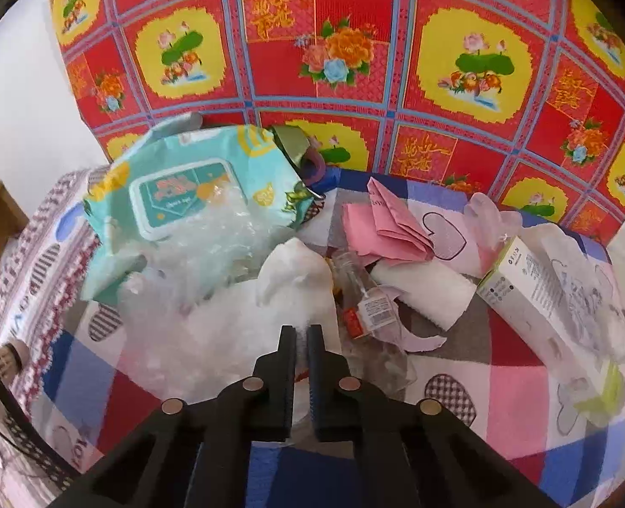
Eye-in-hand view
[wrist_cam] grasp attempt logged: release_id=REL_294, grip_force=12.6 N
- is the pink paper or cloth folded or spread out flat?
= The pink piece is folded.
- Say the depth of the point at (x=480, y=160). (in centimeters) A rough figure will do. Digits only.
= 23
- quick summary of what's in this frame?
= A black two-finger gripper points at a cluttered patchwork-print cloth holding a teal wipes pack, crumpled clear and white plastic, a folded pink piece and a white box, with a red floral-patterned fabric behind.
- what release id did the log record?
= REL_294
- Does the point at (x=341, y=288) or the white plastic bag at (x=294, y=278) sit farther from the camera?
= point at (x=341, y=288)
